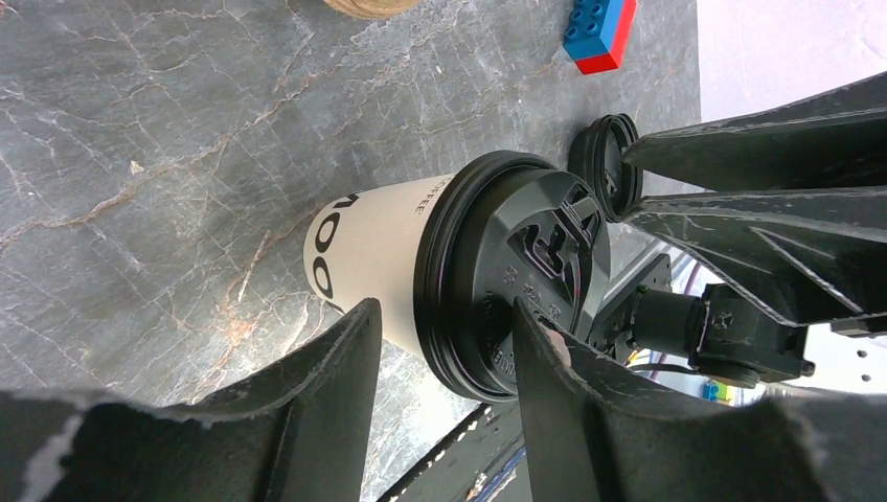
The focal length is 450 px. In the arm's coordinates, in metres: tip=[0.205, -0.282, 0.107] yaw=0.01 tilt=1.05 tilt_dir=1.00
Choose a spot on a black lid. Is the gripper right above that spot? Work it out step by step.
Black lid: pixel (516, 243)
Where the gripper would land: (444, 308)
Offset right in the image ≈ 0.015 m
Offset up in the image ≈ 0.021 m
Image right, in the arm's axes = (cos(yaw), sin(yaw)) = (cos(0.01), sin(0.01)) = (1.000, 0.010)
Image up, in the arm's axes = (-sin(yaw), cos(yaw)) = (-0.010, 1.000)
Move = offset right × image right + offset up × image up = 0.015 × (1.000, 0.010) + 0.021 × (-0.010, 1.000) = (0.015, 0.021) m
Goal = tip + move = (0.205, -0.282) + (0.015, 0.021) = (0.220, -0.261) m
Length of the move = √(0.015² + 0.021²) = 0.026 m
Lined up (within 0.02 m)? 0.026 ≥ 0.02, so no
